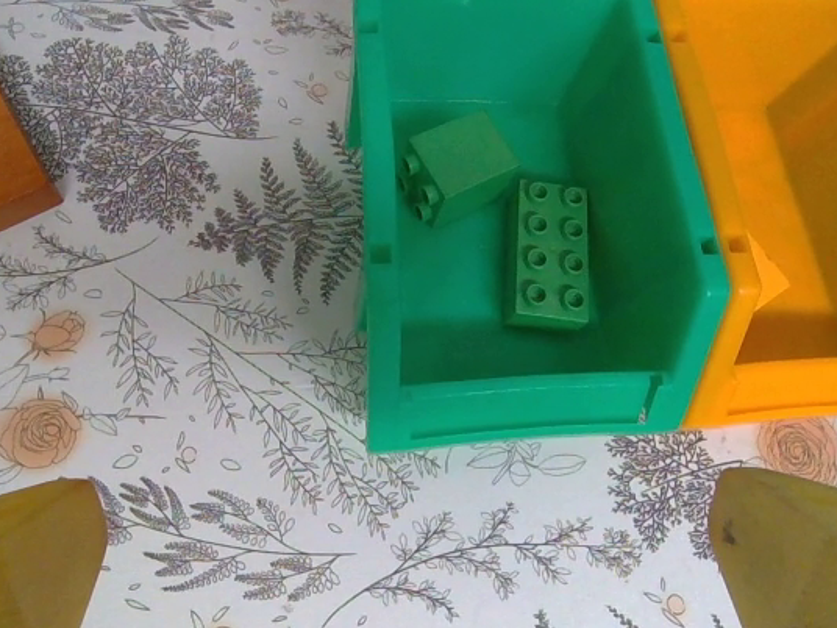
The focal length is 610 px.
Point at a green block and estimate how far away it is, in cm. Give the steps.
Pixel: (547, 253)
Edges: (546, 326), (554, 183)
Size in pixels = sqrt((554 - 546)^2 + (326 - 183)^2) = 143 px
True size ≈ 6.5 cm
Depth = focal length * true size / size in pixels = 610 * 6.5 / 143 = 27.7 cm
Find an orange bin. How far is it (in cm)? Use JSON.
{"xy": [780, 61], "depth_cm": 28.8}
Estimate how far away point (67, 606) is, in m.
0.086
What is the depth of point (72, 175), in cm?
27.1
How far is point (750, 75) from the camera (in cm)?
29.6
